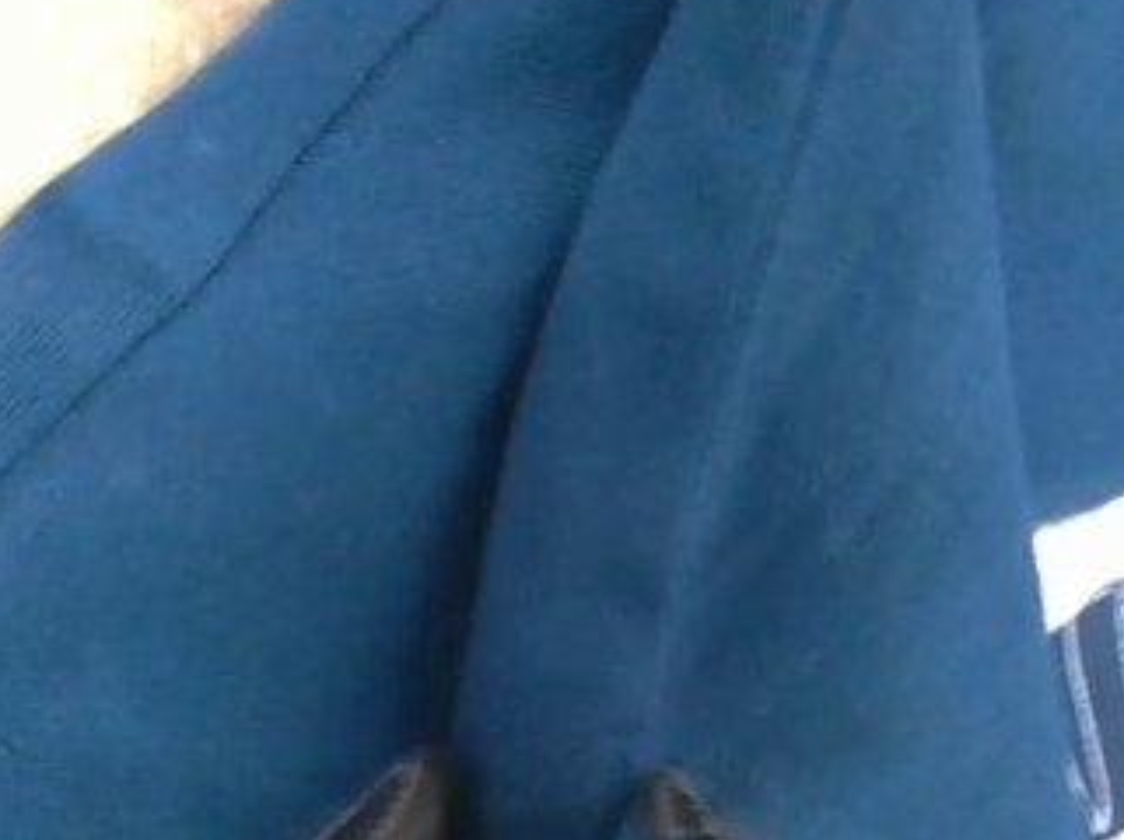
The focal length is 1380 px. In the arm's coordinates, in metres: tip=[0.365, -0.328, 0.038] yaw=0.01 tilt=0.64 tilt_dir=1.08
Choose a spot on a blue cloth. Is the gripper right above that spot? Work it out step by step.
Blue cloth: at (744, 197)
Where the gripper would land: (539, 791)
Error right in the picture ≈ 0.019 m
Error up in the picture ≈ 0.062 m
Picture right, in the arm's axes = (cos(yaw), sin(yaw)) = (cos(0.01), sin(0.01)) = (1.000, 0.010)
Picture up, in the arm's axes = (-sin(yaw), cos(yaw)) = (-0.010, 1.000)
Move = error right * picture right + error up * picture up = 0.019 * (1.000, 0.010) + 0.062 * (-0.010, 1.000) = (0.018, 0.062) m
New position = tip + move = (0.365, -0.328) + (0.018, 0.062) = (0.383, -0.266) m
Distance to move = sqrt(0.018^2 + 0.062^2) = 0.065 m
Lined up (within 0.02 m)? 0.065 >= 0.02, so no
